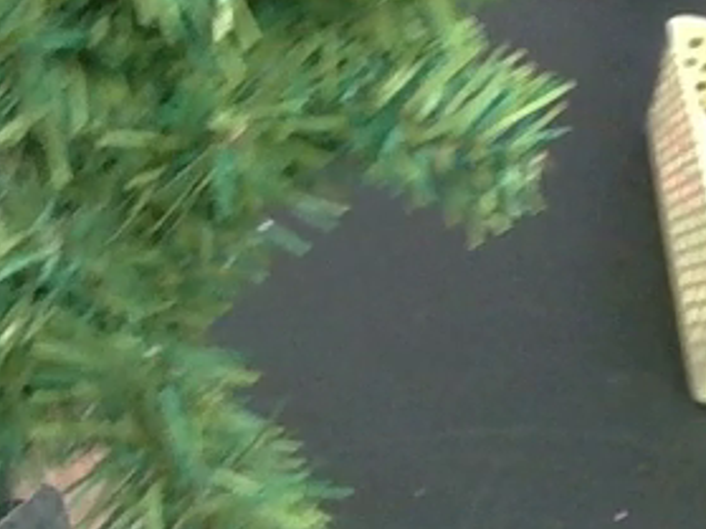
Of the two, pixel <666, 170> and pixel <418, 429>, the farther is pixel <666, 170>.
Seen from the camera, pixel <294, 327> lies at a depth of 507 mm.
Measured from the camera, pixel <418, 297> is 533 mm away.
